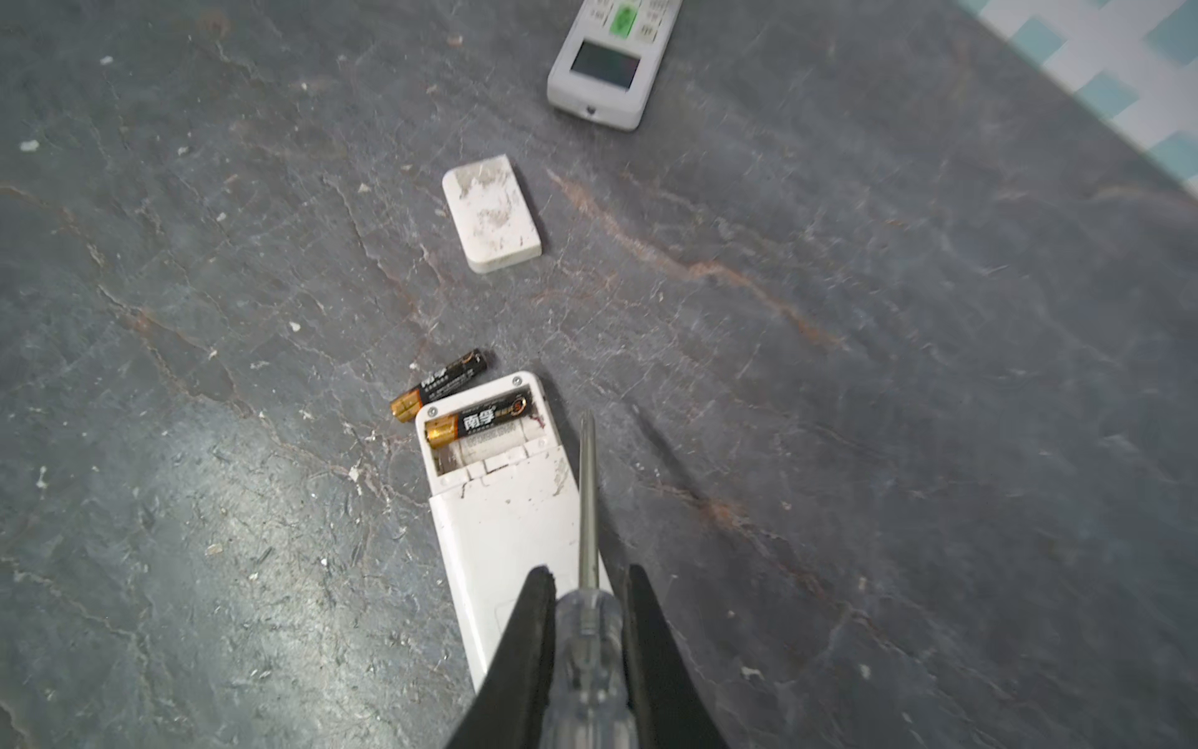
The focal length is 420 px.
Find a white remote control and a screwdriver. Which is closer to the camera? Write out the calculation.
White remote control: at (609, 58), depth ≈ 23.9 cm
Screwdriver: at (588, 716), depth ≈ 6.2 cm
Comparison: 6.2 < 23.9
Closer to the camera: screwdriver
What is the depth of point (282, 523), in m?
0.168
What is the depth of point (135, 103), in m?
0.226
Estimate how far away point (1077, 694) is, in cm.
17.1
